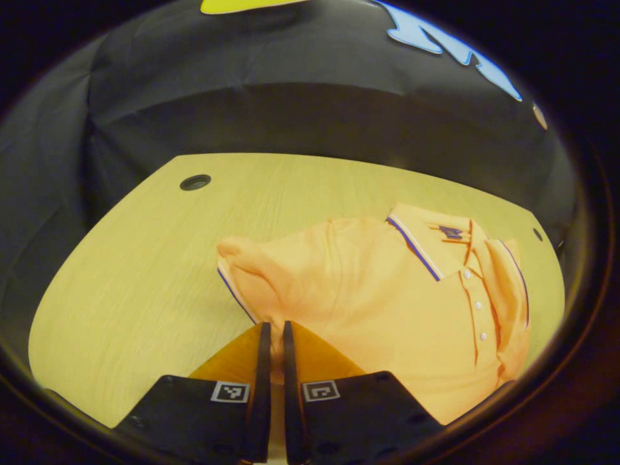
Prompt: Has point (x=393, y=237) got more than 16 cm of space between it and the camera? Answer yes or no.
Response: yes

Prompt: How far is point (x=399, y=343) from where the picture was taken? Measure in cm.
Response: The camera is 13.8 cm from point (x=399, y=343).

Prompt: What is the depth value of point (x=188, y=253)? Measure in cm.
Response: 19.2 cm, roughly.

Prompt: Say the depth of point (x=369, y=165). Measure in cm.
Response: Close to 42.9 cm.

